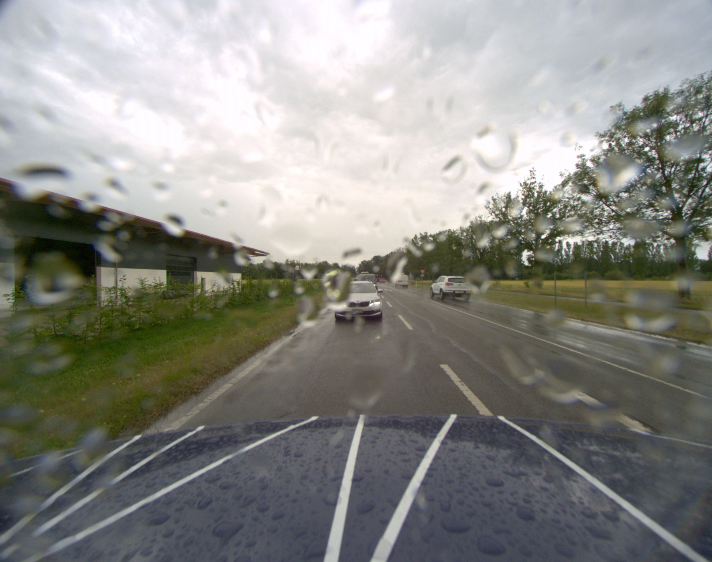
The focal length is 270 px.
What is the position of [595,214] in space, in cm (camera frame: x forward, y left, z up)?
(1594, -1454, 404)

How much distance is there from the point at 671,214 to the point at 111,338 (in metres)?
26.8

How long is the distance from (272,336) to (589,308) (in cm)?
1566

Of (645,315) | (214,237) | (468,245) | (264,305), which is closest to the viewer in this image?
(645,315)

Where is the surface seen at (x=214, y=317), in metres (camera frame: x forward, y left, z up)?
(12.71, 6.56, -1.70)

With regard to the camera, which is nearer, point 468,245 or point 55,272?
point 468,245

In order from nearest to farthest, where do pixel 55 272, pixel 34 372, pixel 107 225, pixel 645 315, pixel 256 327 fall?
pixel 34 372, pixel 256 327, pixel 645 315, pixel 107 225, pixel 55 272

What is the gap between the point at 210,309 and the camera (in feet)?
43.9

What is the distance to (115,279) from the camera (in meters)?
26.4

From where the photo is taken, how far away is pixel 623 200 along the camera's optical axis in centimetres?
1462

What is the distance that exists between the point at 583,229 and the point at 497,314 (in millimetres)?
11002

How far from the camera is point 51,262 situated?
133 feet

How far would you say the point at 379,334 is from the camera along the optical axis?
303 inches

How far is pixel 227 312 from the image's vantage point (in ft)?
47.3

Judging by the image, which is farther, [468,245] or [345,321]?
[468,245]

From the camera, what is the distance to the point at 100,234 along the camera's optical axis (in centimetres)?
2493

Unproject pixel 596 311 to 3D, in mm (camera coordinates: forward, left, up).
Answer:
(12796, -11755, -1476)

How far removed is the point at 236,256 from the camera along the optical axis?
5090cm

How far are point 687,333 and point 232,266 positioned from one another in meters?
52.6

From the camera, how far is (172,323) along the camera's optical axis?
1031cm

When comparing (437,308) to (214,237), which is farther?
(214,237)

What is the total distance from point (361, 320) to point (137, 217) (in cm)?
2296

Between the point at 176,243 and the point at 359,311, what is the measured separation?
113ft
